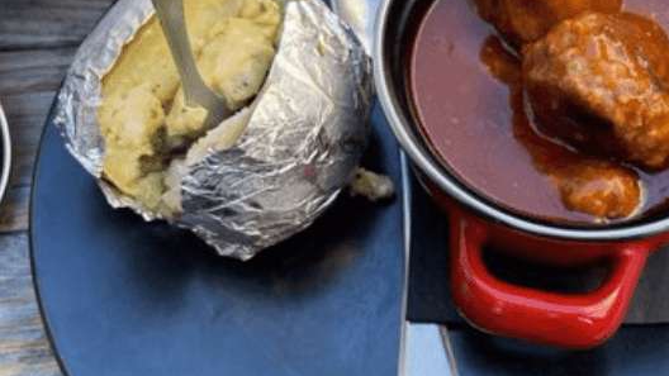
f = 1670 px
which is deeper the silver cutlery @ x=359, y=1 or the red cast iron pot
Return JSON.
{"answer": "silver cutlery"}
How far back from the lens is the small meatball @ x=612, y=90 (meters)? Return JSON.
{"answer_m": 0.508}
